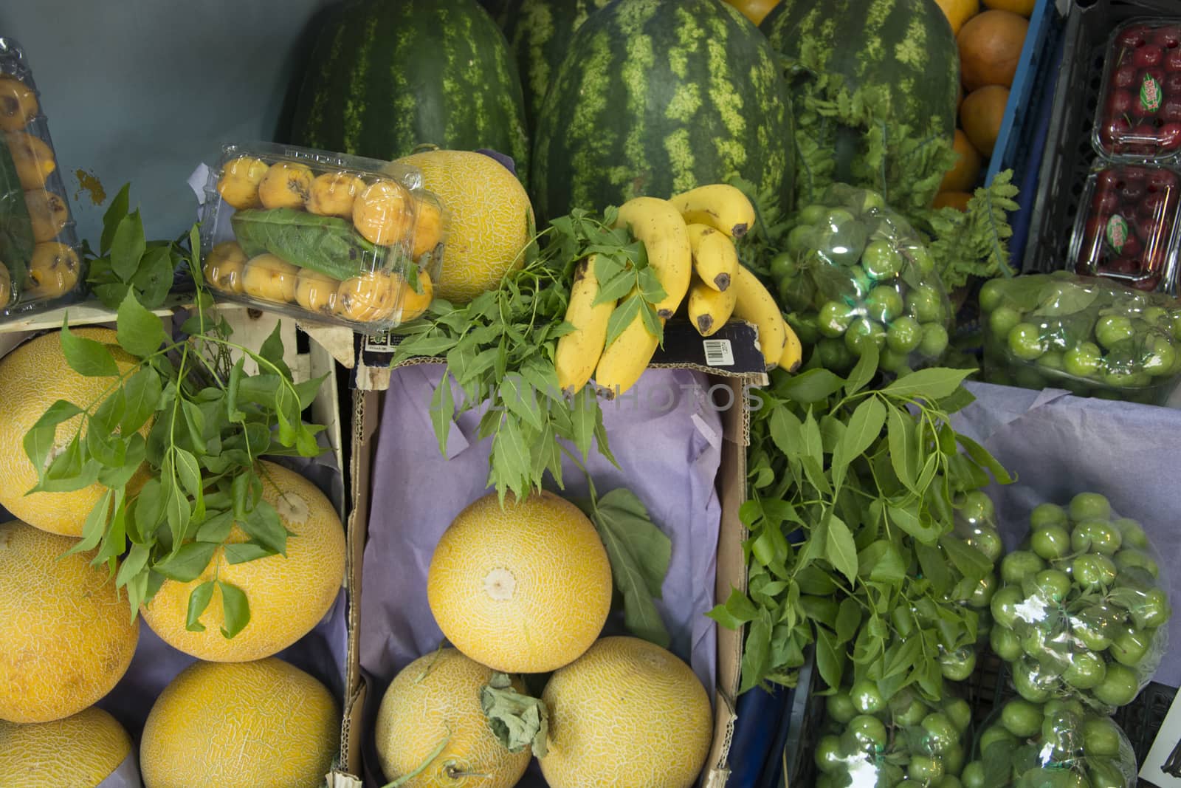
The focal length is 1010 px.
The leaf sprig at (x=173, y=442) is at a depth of 715 millimetres.
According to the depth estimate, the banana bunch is 782 millimetres from the camera.
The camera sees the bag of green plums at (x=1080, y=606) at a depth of 912 millimetres.
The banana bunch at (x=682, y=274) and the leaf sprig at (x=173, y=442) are 394 millimetres apart.
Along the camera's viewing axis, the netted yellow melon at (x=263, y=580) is 803 millimetres out.
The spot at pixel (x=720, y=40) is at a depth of 1129 millimetres.
